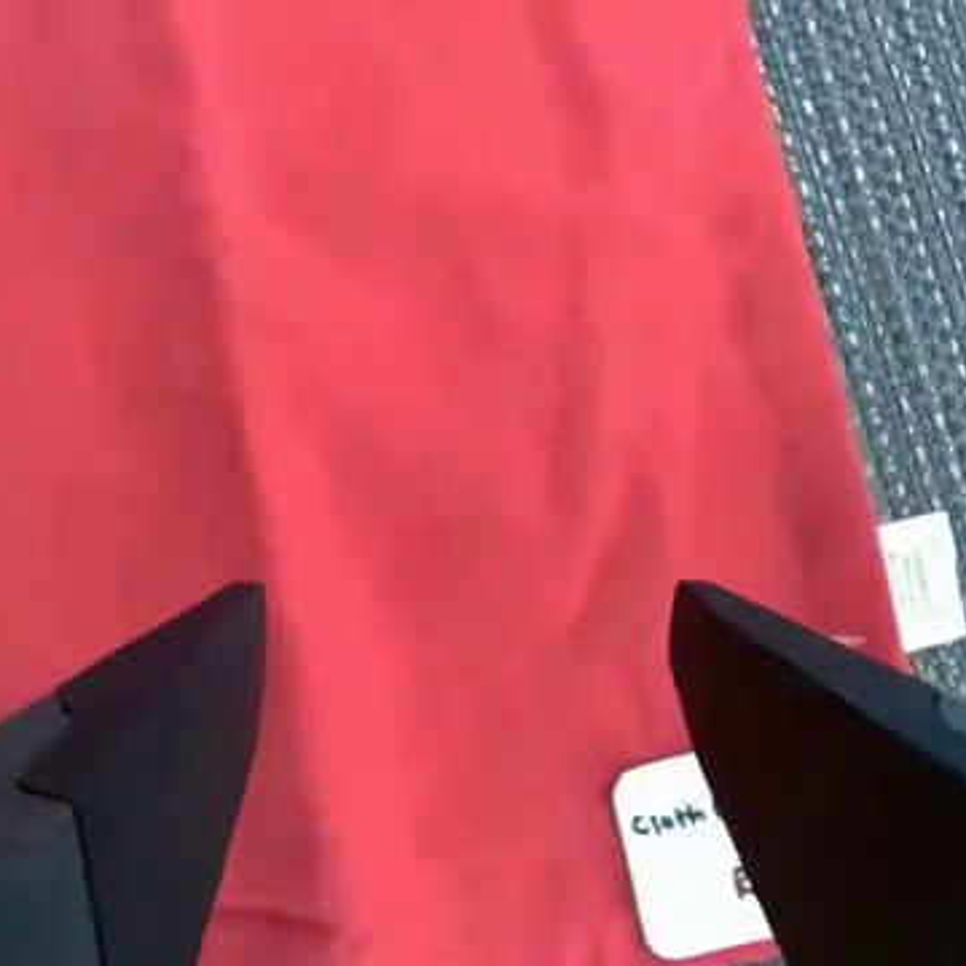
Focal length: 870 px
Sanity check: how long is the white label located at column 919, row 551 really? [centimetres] 2.6 centimetres
